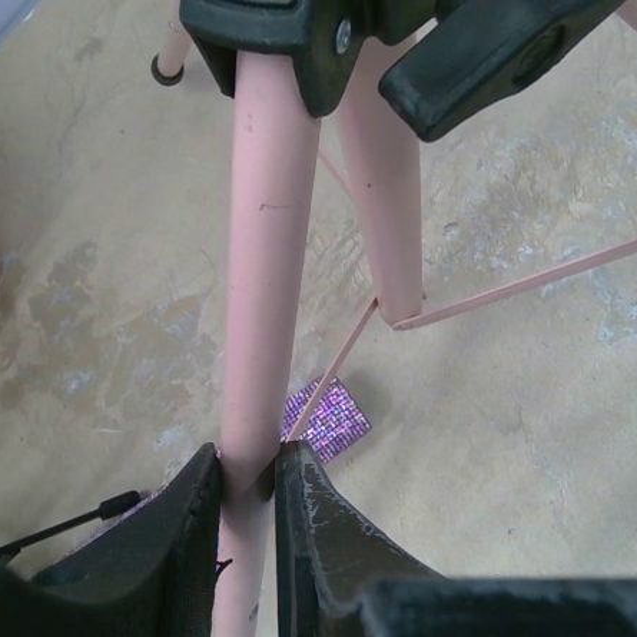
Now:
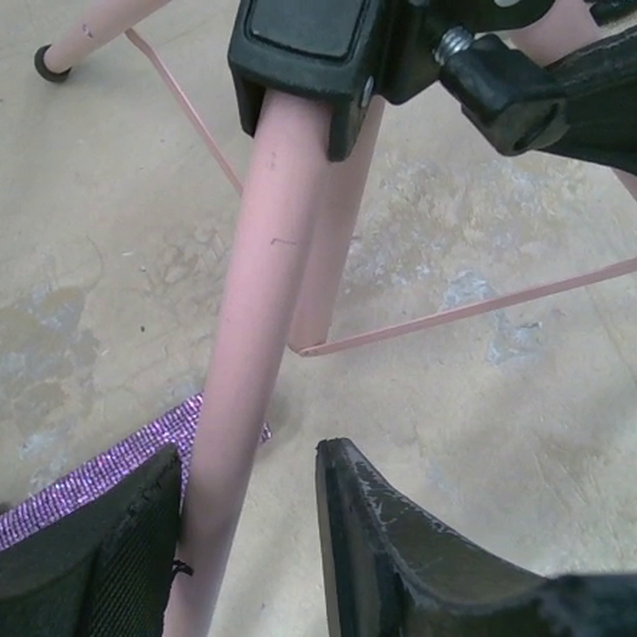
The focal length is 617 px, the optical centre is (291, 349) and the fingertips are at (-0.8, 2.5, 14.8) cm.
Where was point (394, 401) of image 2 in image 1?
[497, 388]
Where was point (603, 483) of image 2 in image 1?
out of view
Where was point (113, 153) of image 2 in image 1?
[219, 168]
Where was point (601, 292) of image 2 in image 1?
out of view
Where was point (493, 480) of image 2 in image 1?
[606, 466]
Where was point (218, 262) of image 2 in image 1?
[318, 261]
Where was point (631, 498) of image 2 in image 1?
out of view
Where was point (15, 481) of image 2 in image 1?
[151, 471]
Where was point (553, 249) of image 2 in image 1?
out of view
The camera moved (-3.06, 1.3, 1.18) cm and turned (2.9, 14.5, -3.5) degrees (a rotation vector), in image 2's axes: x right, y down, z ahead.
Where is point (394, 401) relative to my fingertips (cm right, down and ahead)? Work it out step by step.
In image 1: (497, 388)
Lens distortion: small
Without the rotation = (497, 388) rotated by (-2.9, -14.5, 3.5) degrees = (331, 424)
Parallax in x = 331 - 394 = -63 px
Pixels from centre = 331 - 291 = 40 px
Depth = (focal length * move right - pixels from centre * move ahead) / parallax = (617 * (-3.06) - 40 * 1.18) / (-63) = (-1888.02 - 47.2) / (-63) = -1935.22 / (-63) = 30.7 cm
Right of the camera = (x - centre x) * depth / focal length = (394 - 291) * 30.7 / 617 = 5.1 cm
Down from the camera = (y - centre y) * depth / focal length = (401 - 349) * 30.7 / 617 = 2.6 cm
Offset = (right, down, depth) - fingertips = (5.1, 2.6, 30.7) - (-0.8, 2.5, 14.8) = (5.9, 0.1, 15.9) cm
Between the fingers? no
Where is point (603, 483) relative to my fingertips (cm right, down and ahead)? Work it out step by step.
In image 1: out of view, so can't triangulate
Estimated depth ≈ 30.0 cm
Right of the camera = (x - centre x) * depth / focal length = (603 - 291) * 30.0 / 617 = 15.2 cm
Down from the camera = (y - centre y) * depth / focal length = (483 - 349) * 30.0 / 617 = 6.5 cm
Offset = (right, down, depth) - fingertips = (15.2, 6.5, 30.0) - (-0.8, 2.5, 14.8) = (16.0, 4.0, 15.2) cm
Between the fingers? no
